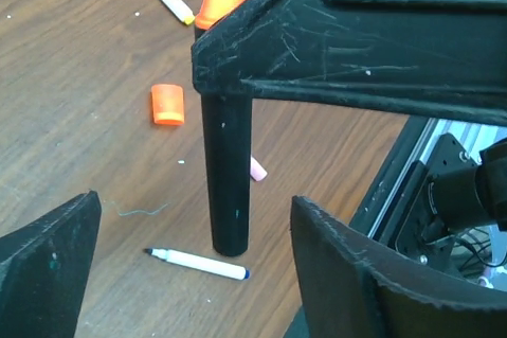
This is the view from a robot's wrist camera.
Prompt: Is it left or right that the orange cap at <168, 96> needs to move in order to be horizontally centred in the image?
Response: right

Prompt: Is the orange cap at <168, 96> narrow enough for the robot's fingers, which open to 6 cm? True or false?
Response: true

